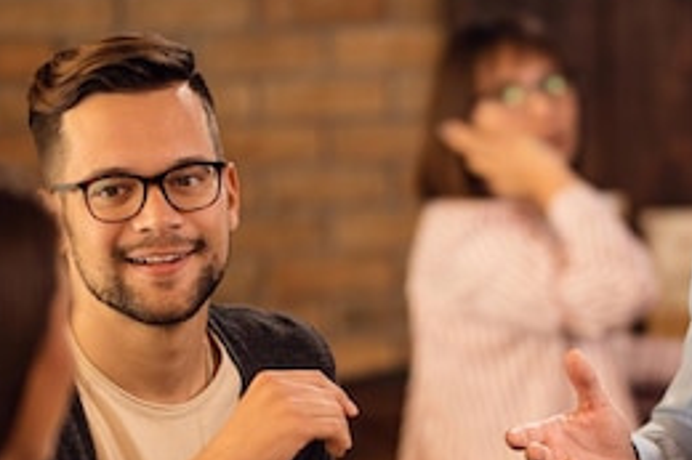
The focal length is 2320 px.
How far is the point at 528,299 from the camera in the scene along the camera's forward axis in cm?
439

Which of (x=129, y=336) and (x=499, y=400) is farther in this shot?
(x=499, y=400)

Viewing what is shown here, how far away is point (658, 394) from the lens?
4.78 m

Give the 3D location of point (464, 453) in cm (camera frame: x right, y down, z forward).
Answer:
(23, 43, 444)

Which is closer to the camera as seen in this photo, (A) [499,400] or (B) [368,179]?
(A) [499,400]

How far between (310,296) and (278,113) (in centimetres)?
46

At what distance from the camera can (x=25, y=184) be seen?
5.76 feet

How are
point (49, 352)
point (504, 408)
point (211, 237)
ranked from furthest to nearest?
point (504, 408), point (211, 237), point (49, 352)

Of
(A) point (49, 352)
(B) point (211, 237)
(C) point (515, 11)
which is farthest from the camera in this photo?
(C) point (515, 11)

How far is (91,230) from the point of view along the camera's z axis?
2.61 metres

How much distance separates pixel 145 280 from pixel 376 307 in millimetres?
3143

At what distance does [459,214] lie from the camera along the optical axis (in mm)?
4504

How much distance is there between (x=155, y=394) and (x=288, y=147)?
3058mm

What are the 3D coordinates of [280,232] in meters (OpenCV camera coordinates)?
(-0.16, 0.01, 5.70)

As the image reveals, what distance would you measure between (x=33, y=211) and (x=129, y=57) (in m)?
0.96

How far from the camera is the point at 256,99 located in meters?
5.67

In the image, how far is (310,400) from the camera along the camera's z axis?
2475mm

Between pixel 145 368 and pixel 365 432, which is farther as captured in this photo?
pixel 365 432

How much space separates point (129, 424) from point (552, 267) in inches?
75.9

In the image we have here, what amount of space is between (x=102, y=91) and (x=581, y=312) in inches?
76.2

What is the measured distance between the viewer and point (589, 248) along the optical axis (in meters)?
4.45

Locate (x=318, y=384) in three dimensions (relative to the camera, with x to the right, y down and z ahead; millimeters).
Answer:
(-30, 168, 2522)

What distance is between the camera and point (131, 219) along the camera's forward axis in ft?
8.55
